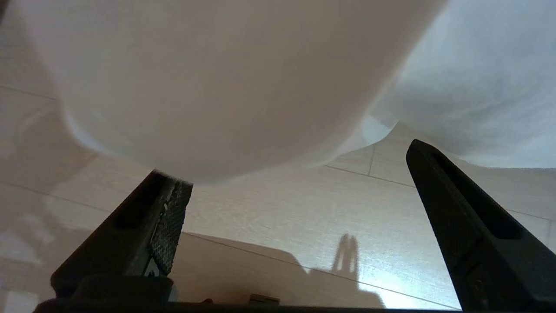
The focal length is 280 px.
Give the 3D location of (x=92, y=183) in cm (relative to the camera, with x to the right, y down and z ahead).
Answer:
(-39.6, 4.9, 59.5)

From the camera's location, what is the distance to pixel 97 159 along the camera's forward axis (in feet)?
1.967

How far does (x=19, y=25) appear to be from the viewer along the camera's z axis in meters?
0.628

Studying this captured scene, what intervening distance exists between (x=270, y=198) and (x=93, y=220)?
374 mm

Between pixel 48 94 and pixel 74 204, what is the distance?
253mm

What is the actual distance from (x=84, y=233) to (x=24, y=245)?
138mm

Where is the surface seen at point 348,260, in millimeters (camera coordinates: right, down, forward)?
(136, 195, 552)

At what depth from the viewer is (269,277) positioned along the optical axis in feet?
1.825

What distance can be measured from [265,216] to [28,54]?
25.40 inches

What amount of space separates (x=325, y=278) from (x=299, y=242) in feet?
0.279

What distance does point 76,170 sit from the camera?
0.600 m

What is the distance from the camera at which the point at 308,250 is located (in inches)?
21.91

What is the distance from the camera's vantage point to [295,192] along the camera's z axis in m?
0.571

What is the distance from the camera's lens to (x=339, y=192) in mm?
565

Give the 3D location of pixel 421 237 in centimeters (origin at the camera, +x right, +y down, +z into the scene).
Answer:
(28.0, 15.0, 54.9)

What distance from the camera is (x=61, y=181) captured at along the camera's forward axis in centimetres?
59.9

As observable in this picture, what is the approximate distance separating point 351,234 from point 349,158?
151 millimetres

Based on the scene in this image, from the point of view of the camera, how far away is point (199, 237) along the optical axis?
22.50 inches
